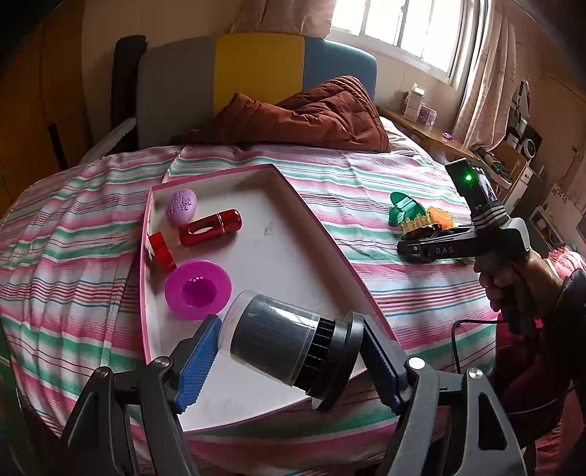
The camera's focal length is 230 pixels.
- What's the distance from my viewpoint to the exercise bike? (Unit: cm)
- I don't see any exercise bike in this image.
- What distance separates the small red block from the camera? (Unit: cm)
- I'd estimate 18.8cm.
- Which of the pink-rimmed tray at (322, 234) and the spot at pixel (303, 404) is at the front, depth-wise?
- The spot at pixel (303, 404) sits closer.
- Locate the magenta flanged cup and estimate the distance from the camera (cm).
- (198, 289), 17.2cm
